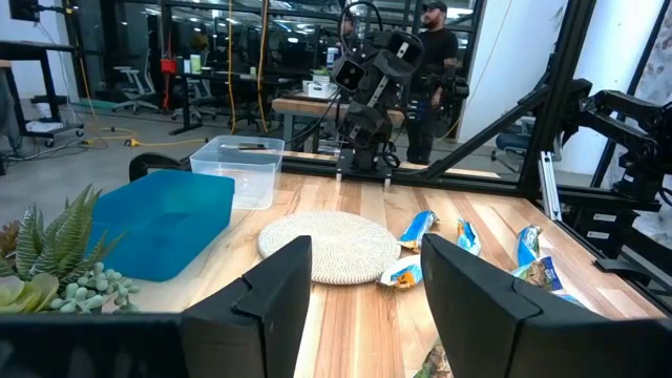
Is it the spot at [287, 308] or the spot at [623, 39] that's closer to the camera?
spot at [287, 308]
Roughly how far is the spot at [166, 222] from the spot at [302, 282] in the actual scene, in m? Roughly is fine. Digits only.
0.5
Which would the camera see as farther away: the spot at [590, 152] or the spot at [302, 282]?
spot at [590, 152]
